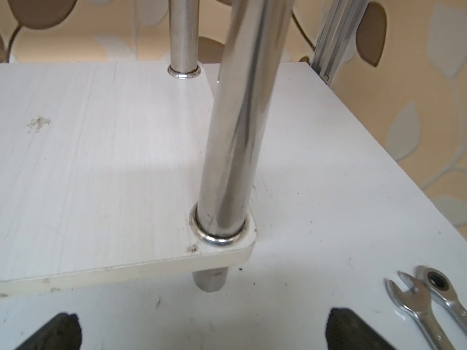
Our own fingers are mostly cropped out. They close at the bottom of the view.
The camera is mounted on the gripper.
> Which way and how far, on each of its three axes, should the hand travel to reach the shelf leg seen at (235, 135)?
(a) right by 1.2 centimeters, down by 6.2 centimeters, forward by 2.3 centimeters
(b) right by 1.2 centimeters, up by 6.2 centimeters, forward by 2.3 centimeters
b
